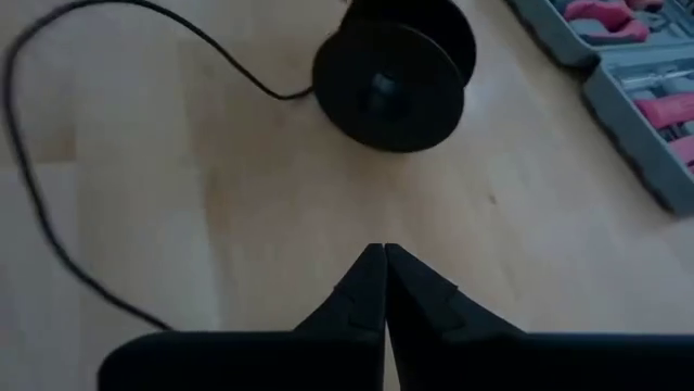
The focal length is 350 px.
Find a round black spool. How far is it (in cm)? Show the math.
Location: (394, 65)
Endpoints: (313, 76), (471, 76)
Size in the image = 471 - 313 = 158 px
Actual size: about 7.1 cm
Depth = focal length * actual size / size in the image = 350 * 7.1 / 158 = 15.7 cm
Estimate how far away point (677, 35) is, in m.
0.319
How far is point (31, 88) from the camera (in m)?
0.146
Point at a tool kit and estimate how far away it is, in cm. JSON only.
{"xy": [622, 37], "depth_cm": 28.3}
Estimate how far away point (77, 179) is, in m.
0.135
